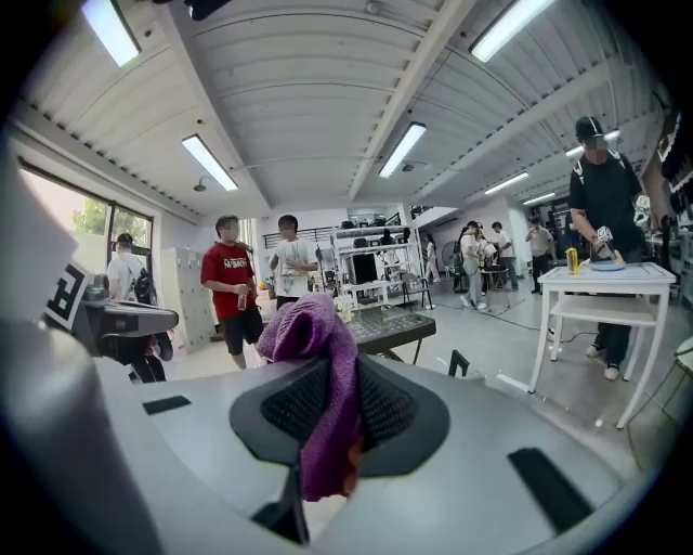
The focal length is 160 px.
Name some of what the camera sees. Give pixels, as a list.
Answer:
- cloth (343, 384)

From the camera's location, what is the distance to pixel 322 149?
2150 mm

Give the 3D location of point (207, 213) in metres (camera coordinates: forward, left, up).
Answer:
(3.140, 3.358, 1.522)

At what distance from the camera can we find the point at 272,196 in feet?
10.775

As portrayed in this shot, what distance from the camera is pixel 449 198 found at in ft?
13.806

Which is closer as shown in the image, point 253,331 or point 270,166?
point 253,331

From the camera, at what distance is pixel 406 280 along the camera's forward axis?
127.68 inches

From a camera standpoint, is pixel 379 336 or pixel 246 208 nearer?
pixel 379 336

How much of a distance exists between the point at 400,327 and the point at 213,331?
3865 mm

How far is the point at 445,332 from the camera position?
200.4 cm

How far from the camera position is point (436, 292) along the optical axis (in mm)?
4401

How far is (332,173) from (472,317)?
3579 mm

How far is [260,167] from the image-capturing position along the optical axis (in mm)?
2254

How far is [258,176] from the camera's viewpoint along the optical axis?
2.465m

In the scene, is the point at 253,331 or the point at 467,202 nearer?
the point at 253,331

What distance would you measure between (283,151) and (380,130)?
4.706ft

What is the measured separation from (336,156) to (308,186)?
107.0 cm

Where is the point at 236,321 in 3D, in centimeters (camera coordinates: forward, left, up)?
(127.8, 97.2, -40.7)
